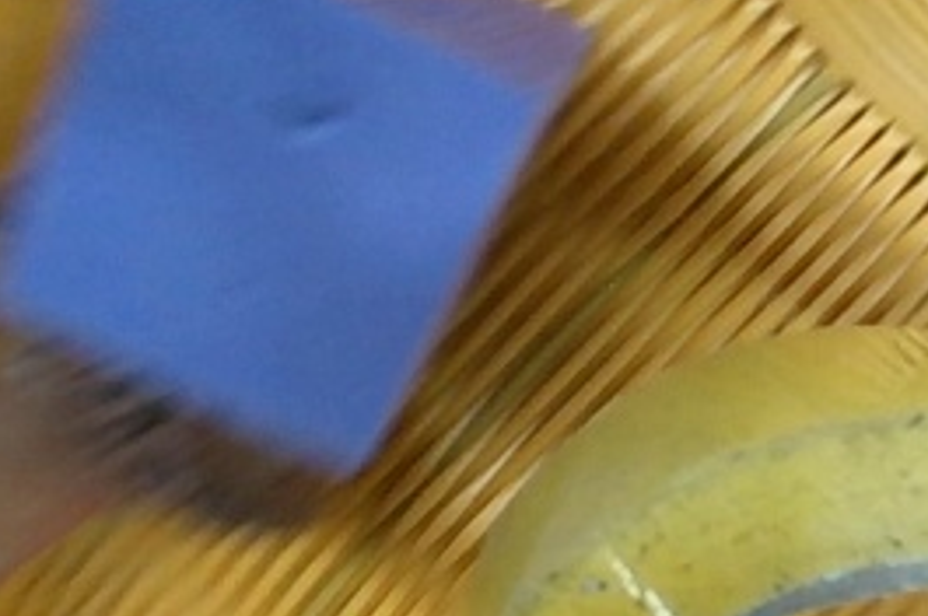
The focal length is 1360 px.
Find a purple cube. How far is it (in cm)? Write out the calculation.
Pixel: (295, 120)
Edge pixels: (66, 63), (474, 263)
Apparent size = sqrt((474 - 66)^2 + (263 - 63)^2) = 454 px
Actual size ≈ 6.0 cm
Distance = focal length * actual size / apparent size = 1360 * 6.0 / 454 = 18.0 cm
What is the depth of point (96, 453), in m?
0.232
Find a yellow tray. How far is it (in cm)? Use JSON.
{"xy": [908, 78], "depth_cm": 21.4}
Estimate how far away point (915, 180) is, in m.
0.236
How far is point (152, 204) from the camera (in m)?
0.184
